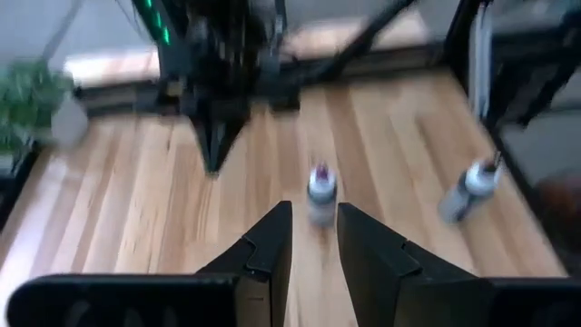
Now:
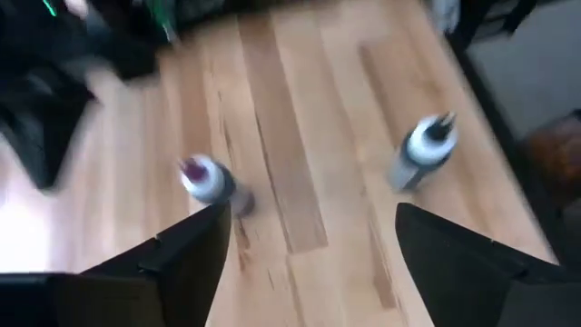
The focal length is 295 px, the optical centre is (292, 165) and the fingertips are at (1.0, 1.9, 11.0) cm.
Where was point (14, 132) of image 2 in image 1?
[206, 132]
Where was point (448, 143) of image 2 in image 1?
[496, 179]
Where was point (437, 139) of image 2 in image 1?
[489, 172]
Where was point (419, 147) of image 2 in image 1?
[475, 180]
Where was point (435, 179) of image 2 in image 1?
[477, 217]
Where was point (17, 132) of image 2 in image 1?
[209, 132]
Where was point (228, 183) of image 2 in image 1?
[336, 188]
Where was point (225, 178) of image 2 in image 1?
[334, 185]
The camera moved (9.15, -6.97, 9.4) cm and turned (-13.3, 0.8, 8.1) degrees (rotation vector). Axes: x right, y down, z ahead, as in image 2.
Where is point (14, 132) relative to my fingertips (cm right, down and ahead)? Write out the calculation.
Match in image 1: (206, 132)
Lens distortion: small
With the camera's turn undone = (206, 132) rotated by (13.3, -0.8, -8.1) degrees = (188, 73)
Parallax in x = 188 - 14 = 174 px
Pixels from centre = 188 - 292 = -104 px
Depth = (focal length * move right - pixels from centre * move ahead) / parallax = (295 * 9.15 - (-104) * 9.4) / 174 = (2699.25 - (-977.6)) / 174 = 3676.85 / 174 = 21.1 cm
Right of the camera: about -20.2 cm
Down from the camera: about -2.4 cm
From the fingertips = (right, down, depth) - fingertips = (-20.2, -2.4, 21.1) - (1.0, 1.9, 11.0) = (-21.2, -4.3, 10.1) cm
If I closed now, would that point be between the fingertips? no
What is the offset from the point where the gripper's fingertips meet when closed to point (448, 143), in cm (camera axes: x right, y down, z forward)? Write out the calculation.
Match in image 1: (496, 179)
Lens distortion: small
With the camera's turn undone = (496, 179) rotated by (13.3, -0.8, -8.1) degrees = (491, 81)
Parallax in y = 81 - 143 = -62 px
Pixels from centre = 81 - 165 = -84 px
Depth = (focal length * move down - pixels from centre * move ahead) / parallax = (295 * (-6.97) - (-84) * 9.4) / (-62) = (-2056.15 - (-789.6)) / (-62) = -1266.55 / (-62) = 20.4 cm
Right of the camera = (x - centre x) * depth / focal length = (448 - 292) * 20.4 / 295 = 10.8 cm
Down from the camera = (y - centre y) * depth / focal length = (143 - 165) * 20.4 / 295 = -1.5 cm
From the fingertips = (right, down, depth) - fingertips = (10.8, -1.5, 20.4) - (1.0, 1.9, 11.0) = (9.8, -3.4, 9.4) cm
If I closed now, would that point be between the fingertips? no
